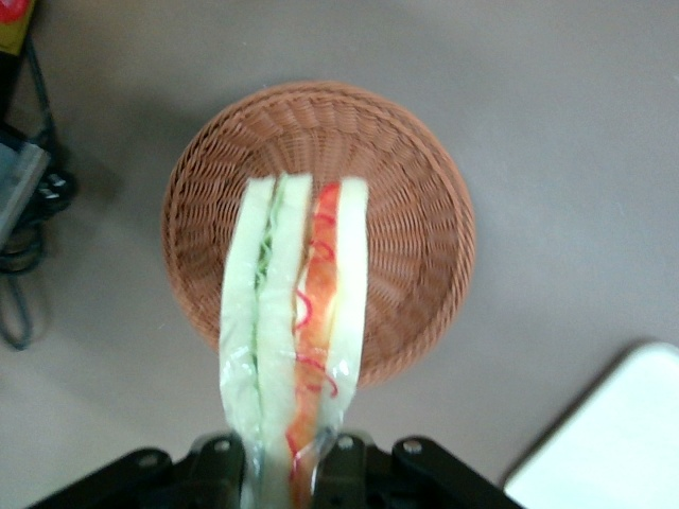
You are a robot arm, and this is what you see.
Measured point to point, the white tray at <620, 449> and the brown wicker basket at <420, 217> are 35.7 cm apart.
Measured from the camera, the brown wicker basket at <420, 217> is 40.9 cm away.
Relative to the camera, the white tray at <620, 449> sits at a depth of 46.8 cm.
